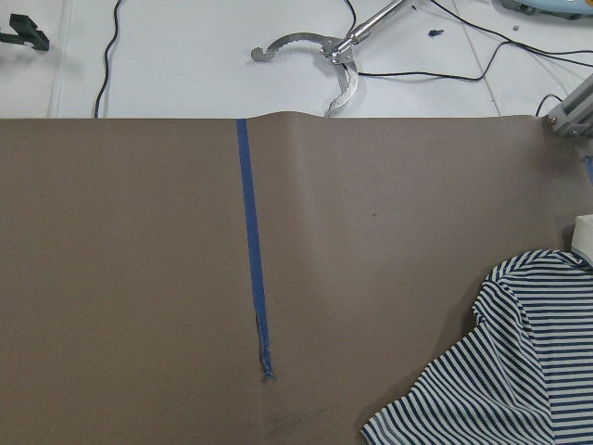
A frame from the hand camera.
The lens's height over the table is 35.8 cm.
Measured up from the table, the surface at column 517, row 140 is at 0.0 cm.
